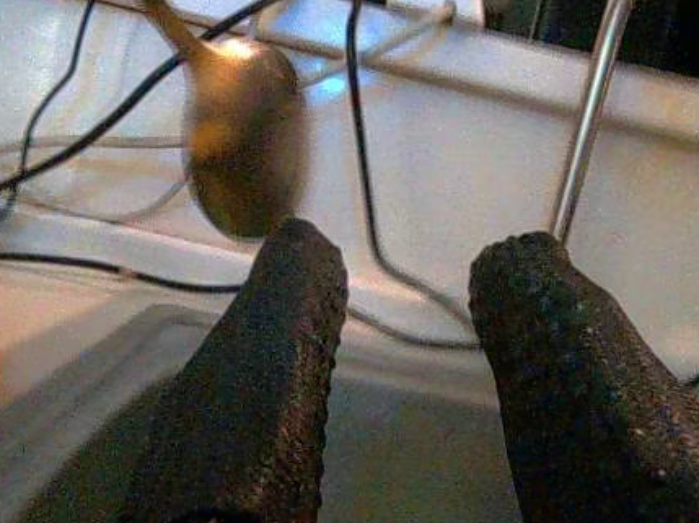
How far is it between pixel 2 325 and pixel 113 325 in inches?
2.33

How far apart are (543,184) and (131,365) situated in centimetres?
32.7

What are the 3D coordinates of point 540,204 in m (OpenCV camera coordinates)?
(0.149, -0.045, 0.502)

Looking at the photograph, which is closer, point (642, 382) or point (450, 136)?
point (642, 382)

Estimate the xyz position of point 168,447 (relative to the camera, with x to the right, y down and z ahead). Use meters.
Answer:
(-0.017, 0.017, 0.063)

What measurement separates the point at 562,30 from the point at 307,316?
560 millimetres

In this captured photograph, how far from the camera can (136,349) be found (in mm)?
365

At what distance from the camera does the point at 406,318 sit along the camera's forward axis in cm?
49.3

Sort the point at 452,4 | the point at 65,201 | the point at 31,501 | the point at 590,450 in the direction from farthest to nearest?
the point at 65,201, the point at 452,4, the point at 31,501, the point at 590,450

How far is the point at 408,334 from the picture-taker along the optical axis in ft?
1.613

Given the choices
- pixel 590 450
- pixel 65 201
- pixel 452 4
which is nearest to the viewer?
pixel 590 450

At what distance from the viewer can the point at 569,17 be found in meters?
0.557

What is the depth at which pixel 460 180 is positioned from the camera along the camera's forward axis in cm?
49.9

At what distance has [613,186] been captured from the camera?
0.501 metres

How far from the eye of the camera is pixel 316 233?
10.2 cm

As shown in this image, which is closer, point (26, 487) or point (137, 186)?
point (26, 487)

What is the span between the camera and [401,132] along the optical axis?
493mm

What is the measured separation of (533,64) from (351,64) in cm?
15.1

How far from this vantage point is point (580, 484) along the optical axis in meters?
0.066

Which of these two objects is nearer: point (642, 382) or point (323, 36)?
point (642, 382)

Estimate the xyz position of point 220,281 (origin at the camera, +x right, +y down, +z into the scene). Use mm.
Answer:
(-97, 14, 497)

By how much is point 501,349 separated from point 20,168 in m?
0.464

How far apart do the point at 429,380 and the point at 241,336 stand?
1.220ft
